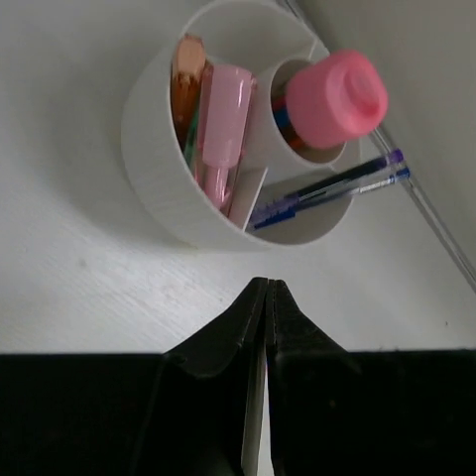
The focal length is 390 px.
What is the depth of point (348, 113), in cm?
18.6
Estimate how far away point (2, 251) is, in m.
0.21
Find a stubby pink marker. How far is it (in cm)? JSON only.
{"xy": [337, 96], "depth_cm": 18.2}
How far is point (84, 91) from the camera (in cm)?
24.9
